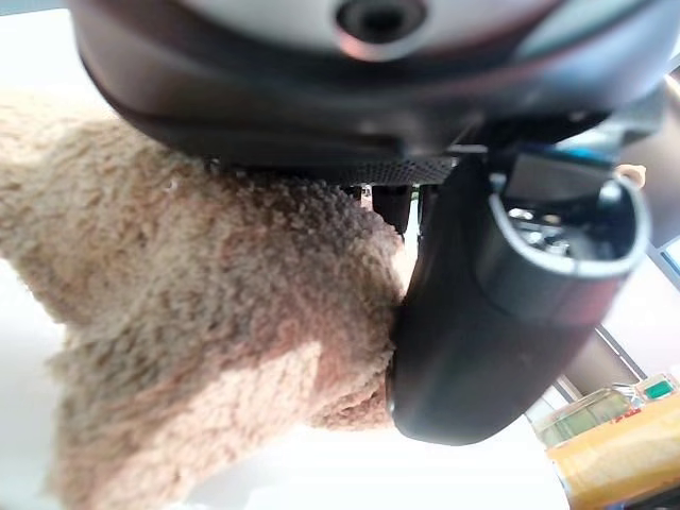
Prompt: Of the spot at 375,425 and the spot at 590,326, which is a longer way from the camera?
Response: the spot at 375,425

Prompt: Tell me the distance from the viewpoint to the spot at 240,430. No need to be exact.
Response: 0.06m

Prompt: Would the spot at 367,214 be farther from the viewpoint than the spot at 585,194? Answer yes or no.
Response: yes

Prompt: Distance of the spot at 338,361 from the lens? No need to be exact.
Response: 0.07m

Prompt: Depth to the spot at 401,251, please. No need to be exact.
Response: 0.08m

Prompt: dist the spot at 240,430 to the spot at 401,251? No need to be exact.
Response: 0.05m

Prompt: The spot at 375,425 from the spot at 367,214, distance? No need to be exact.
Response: 0.06m

